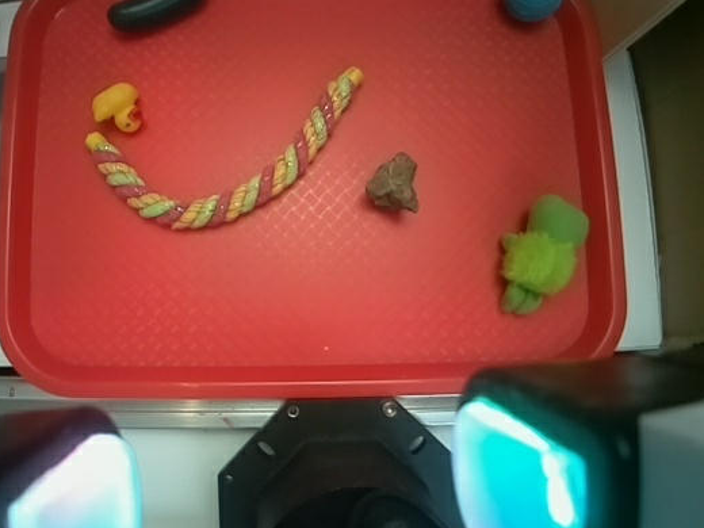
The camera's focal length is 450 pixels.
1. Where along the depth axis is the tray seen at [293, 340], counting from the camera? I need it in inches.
10.9 in
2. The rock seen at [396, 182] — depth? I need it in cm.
27.6 cm
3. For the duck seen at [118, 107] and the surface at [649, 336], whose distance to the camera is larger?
The surface at [649, 336]
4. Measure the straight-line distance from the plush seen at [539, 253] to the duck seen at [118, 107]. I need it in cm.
27.5 cm
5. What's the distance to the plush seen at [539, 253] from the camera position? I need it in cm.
28.1 cm
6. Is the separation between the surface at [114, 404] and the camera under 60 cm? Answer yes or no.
Yes
